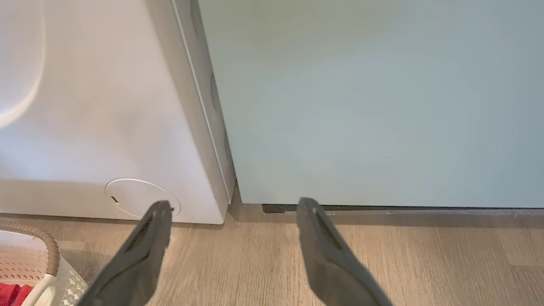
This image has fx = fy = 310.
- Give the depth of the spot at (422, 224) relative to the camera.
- 48.0 cm
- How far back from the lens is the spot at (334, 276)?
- 7.9 cm
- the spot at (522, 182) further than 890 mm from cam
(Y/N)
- N
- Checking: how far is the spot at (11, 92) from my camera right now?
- 29.7 cm
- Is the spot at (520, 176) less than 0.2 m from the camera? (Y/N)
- N
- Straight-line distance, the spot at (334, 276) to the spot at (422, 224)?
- 45.7 cm
